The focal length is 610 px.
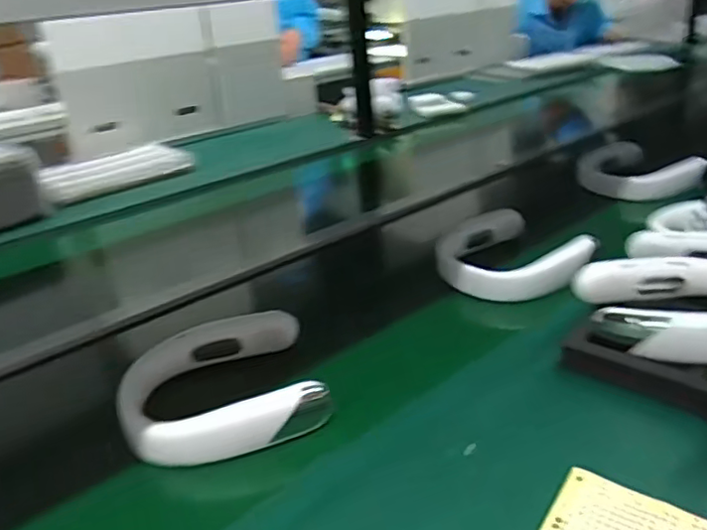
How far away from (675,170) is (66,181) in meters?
1.245

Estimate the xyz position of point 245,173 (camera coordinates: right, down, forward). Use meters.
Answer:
(-0.265, -0.226, 1.495)

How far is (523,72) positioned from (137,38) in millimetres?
1293

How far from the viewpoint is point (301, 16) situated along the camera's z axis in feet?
7.372

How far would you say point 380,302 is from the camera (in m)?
1.936

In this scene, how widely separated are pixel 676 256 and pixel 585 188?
20.00 inches

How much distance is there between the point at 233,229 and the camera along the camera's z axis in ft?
6.131

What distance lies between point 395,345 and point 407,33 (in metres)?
1.719

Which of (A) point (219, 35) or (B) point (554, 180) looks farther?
(A) point (219, 35)

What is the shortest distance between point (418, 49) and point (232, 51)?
742mm

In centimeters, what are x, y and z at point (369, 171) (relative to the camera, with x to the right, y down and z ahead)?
(4.8, -27.3, 176.1)

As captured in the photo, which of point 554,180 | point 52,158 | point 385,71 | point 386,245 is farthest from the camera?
point 385,71

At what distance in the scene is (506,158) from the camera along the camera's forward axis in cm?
268.6

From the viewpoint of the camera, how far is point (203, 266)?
6.109 ft

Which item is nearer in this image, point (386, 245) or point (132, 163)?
point (132, 163)

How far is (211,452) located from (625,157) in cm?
102.9

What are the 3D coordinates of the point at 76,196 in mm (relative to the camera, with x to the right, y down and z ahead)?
(-588, -147, 1299)

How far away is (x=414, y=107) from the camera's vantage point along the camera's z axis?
1.849 meters

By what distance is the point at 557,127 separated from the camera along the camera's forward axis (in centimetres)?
260.1

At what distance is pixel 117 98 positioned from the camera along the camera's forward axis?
1.584 meters

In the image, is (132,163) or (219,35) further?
(219,35)

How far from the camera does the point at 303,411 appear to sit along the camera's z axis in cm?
59.6

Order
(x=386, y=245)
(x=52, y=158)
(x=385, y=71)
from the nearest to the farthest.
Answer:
(x=52, y=158), (x=386, y=245), (x=385, y=71)
